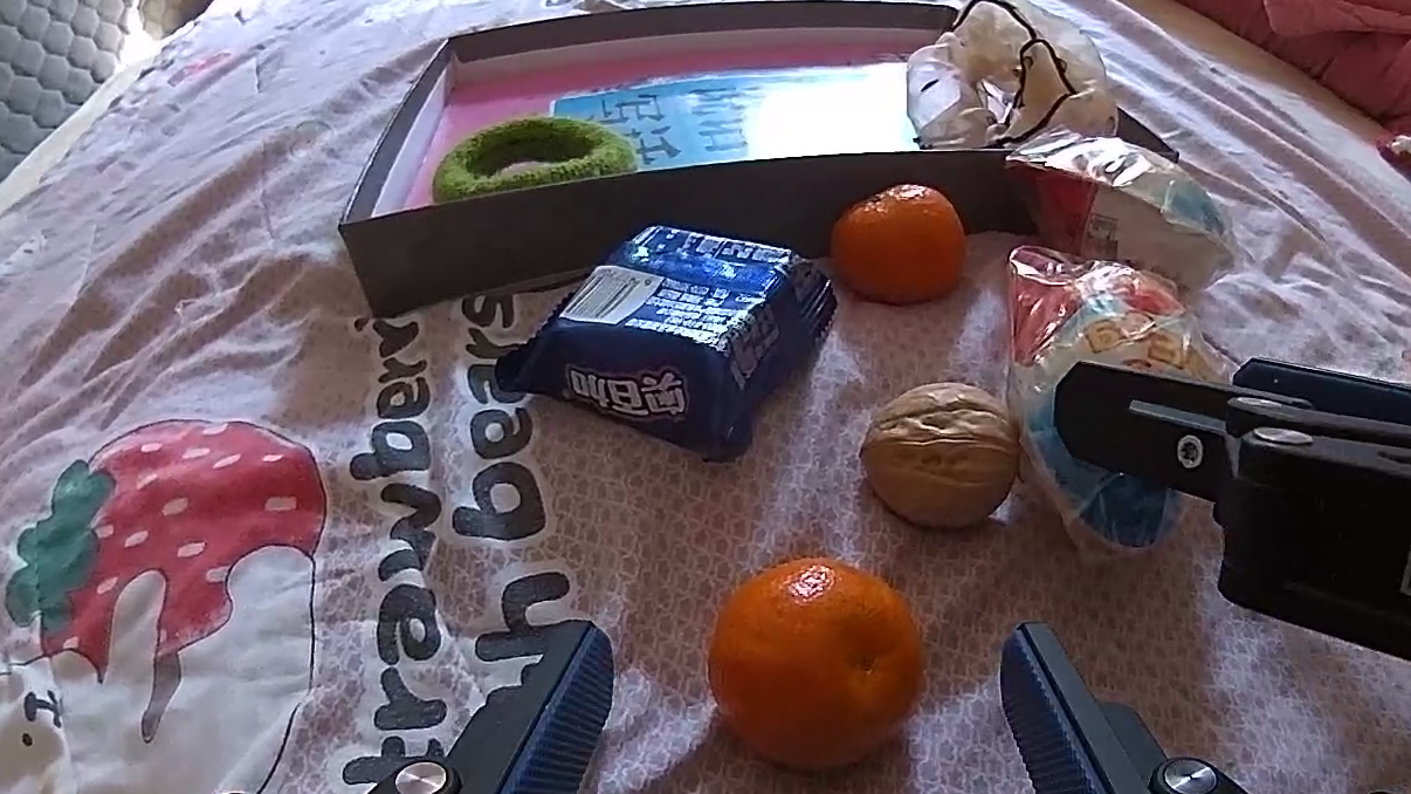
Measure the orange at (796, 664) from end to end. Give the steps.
Actual span ≈ 3.7 cm
Endpoints: (708, 664), (922, 664)
Span in the image = 922 − 708 = 214 px
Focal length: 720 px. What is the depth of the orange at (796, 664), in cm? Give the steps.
Depth = focal length × actual span / span in the image = 720 × 3.7 / 214 = 12.4 cm
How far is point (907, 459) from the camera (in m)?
0.15
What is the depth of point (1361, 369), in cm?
21.4
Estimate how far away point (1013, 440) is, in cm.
14.9
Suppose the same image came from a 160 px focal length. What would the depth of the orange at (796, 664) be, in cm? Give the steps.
Depth = focal length × actual span / span in the image = 160 × 3.7 / 214 = 2.8 cm
